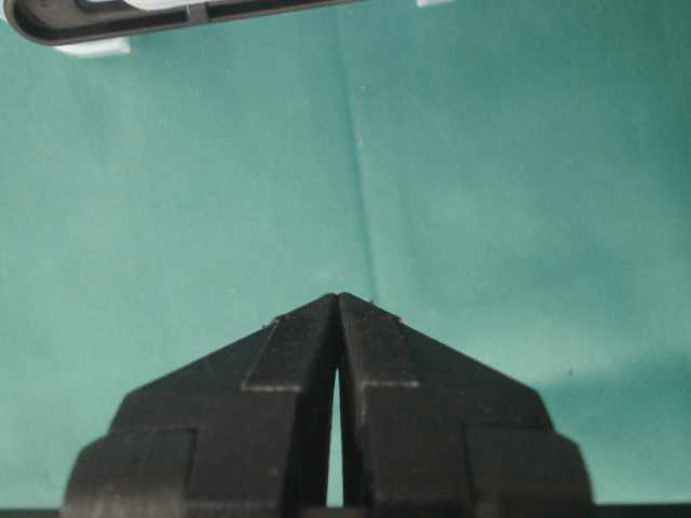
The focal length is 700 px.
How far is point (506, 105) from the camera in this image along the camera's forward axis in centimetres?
32.0

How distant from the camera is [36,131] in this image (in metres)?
0.295

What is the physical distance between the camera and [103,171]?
30.0cm

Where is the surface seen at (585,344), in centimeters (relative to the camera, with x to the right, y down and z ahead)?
(12.1, 3.8, 34.7)

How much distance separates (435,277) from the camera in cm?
32.9

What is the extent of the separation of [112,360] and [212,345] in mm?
45

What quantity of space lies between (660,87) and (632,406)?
0.522 ft

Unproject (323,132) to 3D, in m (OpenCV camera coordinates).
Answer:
(-0.008, -0.060, 0.310)

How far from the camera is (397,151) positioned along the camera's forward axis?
31.7 cm

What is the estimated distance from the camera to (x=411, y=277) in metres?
0.327

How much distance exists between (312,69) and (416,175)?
0.066 m

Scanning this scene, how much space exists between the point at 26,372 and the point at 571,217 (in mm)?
262

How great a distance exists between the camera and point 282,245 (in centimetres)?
31.7

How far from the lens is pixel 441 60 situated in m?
0.314

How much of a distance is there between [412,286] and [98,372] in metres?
0.150

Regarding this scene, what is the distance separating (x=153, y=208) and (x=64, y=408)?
0.335 ft

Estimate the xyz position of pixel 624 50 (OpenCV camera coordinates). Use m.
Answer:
(0.131, -0.101, 0.325)

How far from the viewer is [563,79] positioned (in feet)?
1.058
